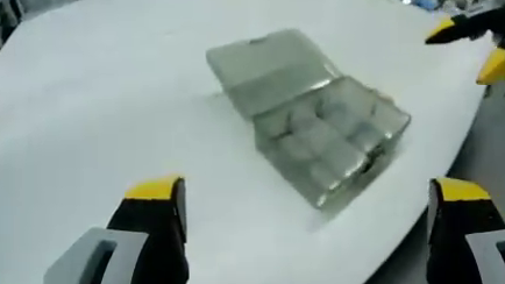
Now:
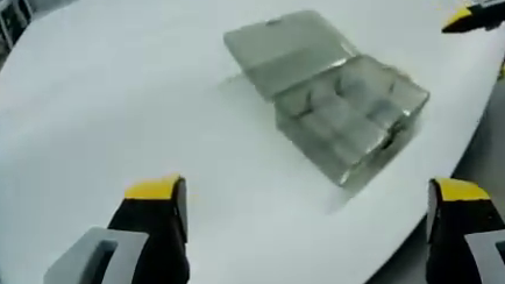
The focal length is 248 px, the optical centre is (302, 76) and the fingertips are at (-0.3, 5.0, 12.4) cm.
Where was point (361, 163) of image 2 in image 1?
[341, 186]
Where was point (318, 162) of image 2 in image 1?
[296, 184]
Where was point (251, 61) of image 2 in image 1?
[233, 80]
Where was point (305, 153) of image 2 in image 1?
[283, 175]
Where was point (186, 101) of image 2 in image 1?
[168, 117]
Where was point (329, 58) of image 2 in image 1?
[312, 79]
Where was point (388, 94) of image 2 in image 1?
[369, 117]
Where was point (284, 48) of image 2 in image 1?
[266, 68]
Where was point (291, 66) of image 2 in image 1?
[272, 87]
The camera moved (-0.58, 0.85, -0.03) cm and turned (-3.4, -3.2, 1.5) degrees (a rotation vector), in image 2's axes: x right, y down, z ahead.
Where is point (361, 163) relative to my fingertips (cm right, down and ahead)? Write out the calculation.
In image 1: (341, 186)
Lens distortion: small
Corrected for the turn = (341, 186) rotated by (3.4, 3.2, -1.5) degrees = (357, 169)
Disparity in y = 169 - 163 = 6 px, too small to triangulate
Estimated depth ≈ 22.2 cm
Right of the camera ≈ 5.6 cm
Down from the camera ≈ 8.3 cm
From the fingertips = (right, down, depth) - fingertips = (5.6, 8.3, 22.2) - (-0.3, 5.0, 12.4) = (5.9, 3.3, 9.8) cm
Between the fingers? no
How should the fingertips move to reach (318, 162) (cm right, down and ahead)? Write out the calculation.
In image 1: (296, 184)
Lens distortion: small
Corrected for the turn = (296, 184) rotated by (3.4, 3.2, -1.5) degrees = (312, 167)
Disparity in x = 312 - 318 = -6 px, too small to triangulate
Estimated depth ≈ 24.1 cm
Right of the camera ≈ 1.6 cm
Down from the camera ≈ 8.7 cm
From the fingertips = (right, down, depth) - fingertips = (1.6, 8.7, 24.1) - (-0.3, 5.0, 12.4) = (1.9, 3.7, 11.7) cm
Between the fingers? no
